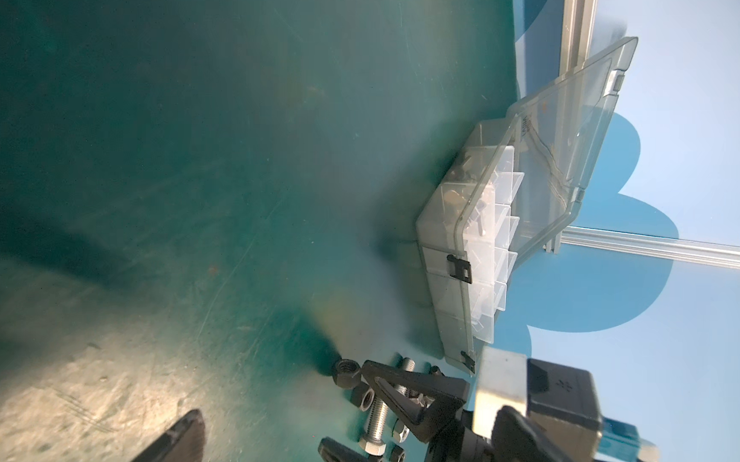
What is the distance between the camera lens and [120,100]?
0.307 ft

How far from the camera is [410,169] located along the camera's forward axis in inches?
10.39

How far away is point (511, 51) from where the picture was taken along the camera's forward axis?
0.441 meters

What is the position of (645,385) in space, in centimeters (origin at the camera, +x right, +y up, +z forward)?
(60.8, -32.0, 66.1)

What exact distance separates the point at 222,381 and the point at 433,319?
0.291 m

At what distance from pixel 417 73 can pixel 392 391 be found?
23.7cm

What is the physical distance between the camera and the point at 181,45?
4.17 inches

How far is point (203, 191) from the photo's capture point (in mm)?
120

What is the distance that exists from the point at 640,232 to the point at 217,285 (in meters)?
0.965

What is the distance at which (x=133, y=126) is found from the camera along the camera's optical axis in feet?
0.320

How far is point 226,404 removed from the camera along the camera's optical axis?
0.476 feet

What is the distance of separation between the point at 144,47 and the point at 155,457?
0.117 metres

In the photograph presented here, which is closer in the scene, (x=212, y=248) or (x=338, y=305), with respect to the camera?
(x=212, y=248)

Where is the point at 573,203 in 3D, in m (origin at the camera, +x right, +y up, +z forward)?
(0.400, 0.048, 0.598)

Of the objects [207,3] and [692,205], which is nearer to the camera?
[207,3]

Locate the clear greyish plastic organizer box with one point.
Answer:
(446, 258)

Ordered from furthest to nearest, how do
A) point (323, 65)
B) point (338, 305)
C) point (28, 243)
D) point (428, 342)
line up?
point (428, 342)
point (338, 305)
point (323, 65)
point (28, 243)

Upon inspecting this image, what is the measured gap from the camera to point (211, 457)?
0.142m
